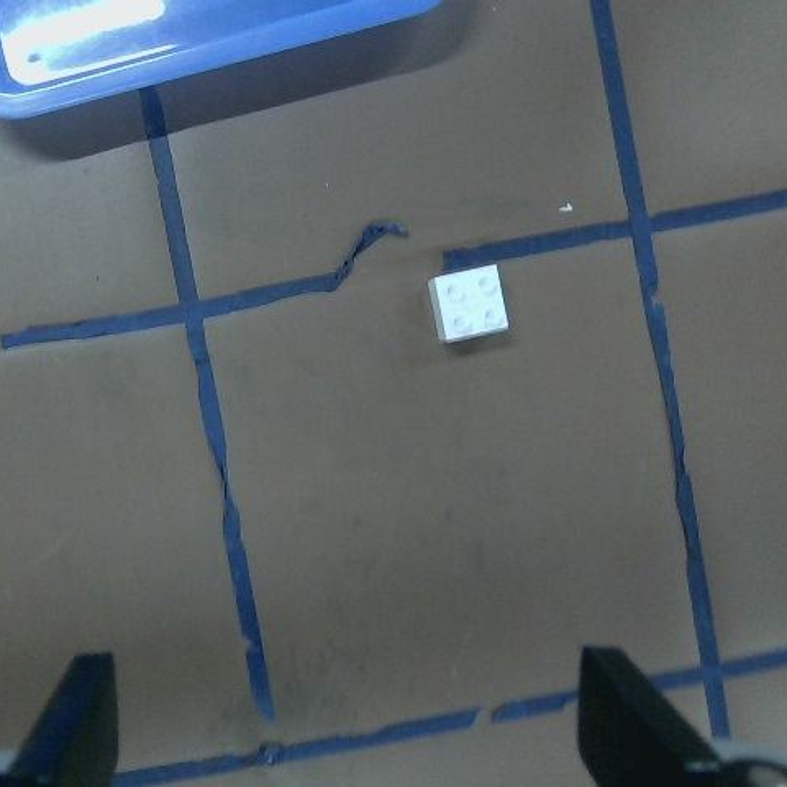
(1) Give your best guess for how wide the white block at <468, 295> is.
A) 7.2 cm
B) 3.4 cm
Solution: B)
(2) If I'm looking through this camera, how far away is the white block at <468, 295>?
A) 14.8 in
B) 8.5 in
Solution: A)
